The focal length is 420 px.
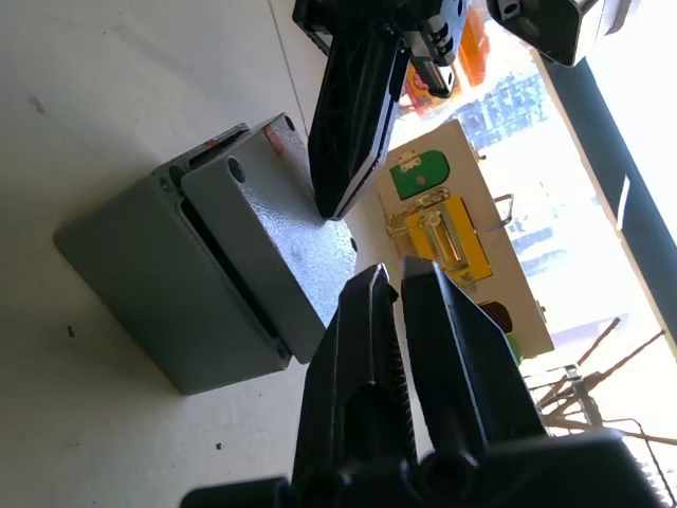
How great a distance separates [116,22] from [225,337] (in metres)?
0.16

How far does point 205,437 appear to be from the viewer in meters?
0.14

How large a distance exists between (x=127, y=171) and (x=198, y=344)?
0.249ft

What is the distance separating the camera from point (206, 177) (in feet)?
0.36

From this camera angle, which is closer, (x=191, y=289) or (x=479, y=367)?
(x=479, y=367)

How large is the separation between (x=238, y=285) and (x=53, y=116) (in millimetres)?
85

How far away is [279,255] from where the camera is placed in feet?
0.37

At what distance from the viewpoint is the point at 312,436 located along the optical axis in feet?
0.20

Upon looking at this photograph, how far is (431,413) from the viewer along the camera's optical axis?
0.196 feet

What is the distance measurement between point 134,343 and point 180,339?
1.6cm

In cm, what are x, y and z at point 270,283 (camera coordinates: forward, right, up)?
(11.7, -2.0, -0.9)

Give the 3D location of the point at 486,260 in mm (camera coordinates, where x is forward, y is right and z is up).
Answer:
(485, 172, -12)

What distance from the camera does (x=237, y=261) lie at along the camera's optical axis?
116 millimetres

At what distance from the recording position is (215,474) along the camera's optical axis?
13.9cm

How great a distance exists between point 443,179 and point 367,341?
46.9cm

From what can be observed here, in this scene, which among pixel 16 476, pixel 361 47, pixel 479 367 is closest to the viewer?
pixel 479 367

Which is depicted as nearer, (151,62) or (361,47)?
(361,47)

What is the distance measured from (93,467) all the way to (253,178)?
0.285 feet

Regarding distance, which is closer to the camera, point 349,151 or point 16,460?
point 16,460

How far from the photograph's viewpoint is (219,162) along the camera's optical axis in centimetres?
10.7

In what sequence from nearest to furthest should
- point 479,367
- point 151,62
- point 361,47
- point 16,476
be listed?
point 479,367, point 16,476, point 361,47, point 151,62

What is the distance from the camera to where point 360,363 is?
6.7 cm

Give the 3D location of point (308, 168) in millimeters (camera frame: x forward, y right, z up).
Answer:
(176, -13, 35)
